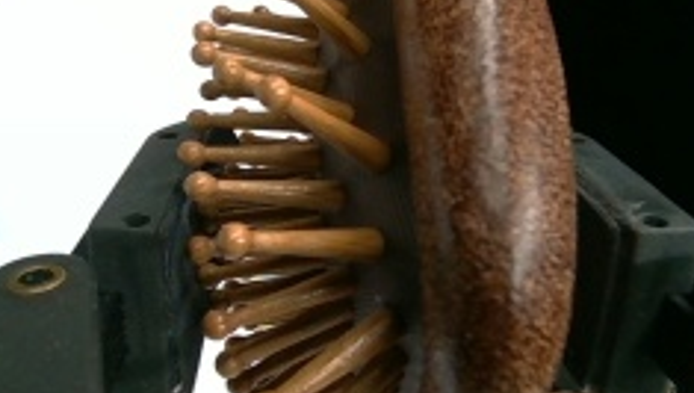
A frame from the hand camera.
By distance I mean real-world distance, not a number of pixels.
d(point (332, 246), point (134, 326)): 1.1 inches
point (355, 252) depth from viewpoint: 3.1 inches
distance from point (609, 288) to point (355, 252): 1.3 inches
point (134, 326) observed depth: 3.2 inches
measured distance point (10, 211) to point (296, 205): 7.9 inches
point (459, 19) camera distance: 2.4 inches
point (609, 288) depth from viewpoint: 3.3 inches
